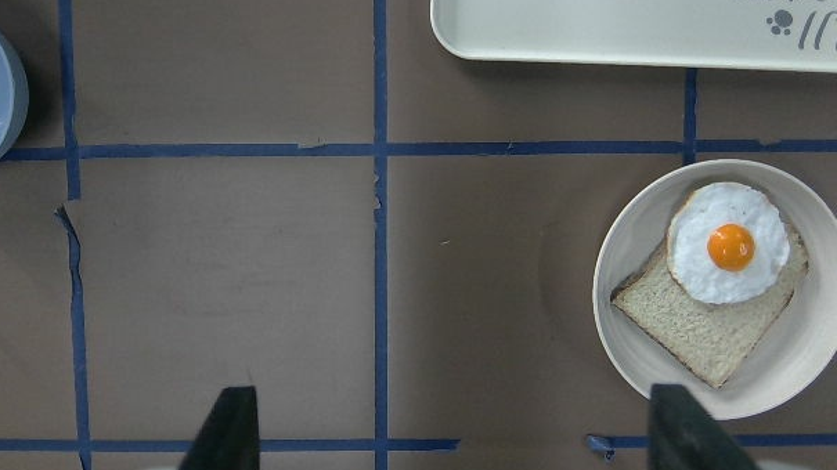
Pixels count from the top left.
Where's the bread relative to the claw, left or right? Right.
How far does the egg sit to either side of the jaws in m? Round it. Right 0.23 metres.
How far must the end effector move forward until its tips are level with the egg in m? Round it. Approximately 0.31 metres.
